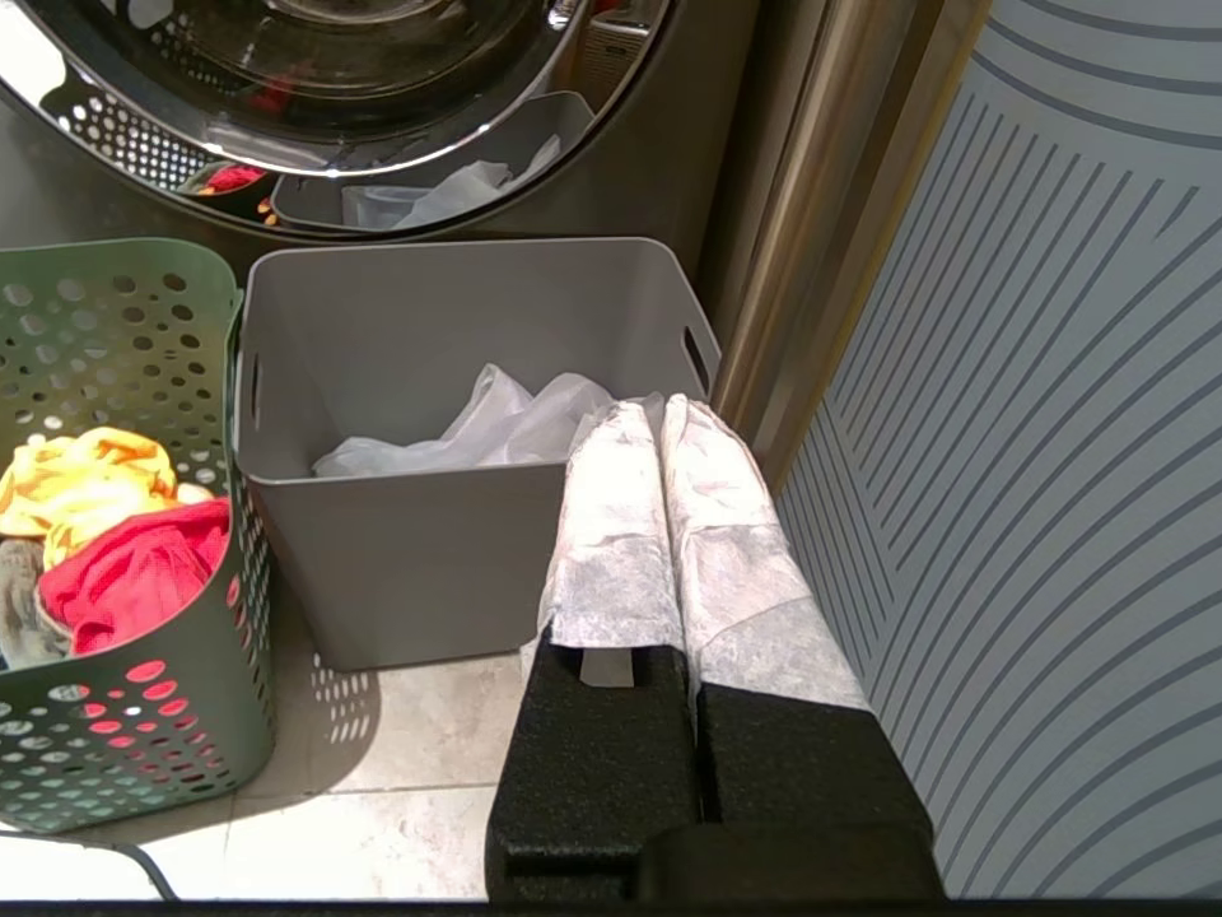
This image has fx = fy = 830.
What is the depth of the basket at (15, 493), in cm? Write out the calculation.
Physical span: about 42.8 cm
Edges: (9, 252), (24, 829)
Span in the image = sqrt((24 - 9)^2 + (829 - 252)^2) = 577 px
Depth = focal length * physical span / span in the image = 830 * 42.8 / 577 = 61.6 cm
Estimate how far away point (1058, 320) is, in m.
0.256
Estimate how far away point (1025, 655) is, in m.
0.270
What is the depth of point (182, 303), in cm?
69.0
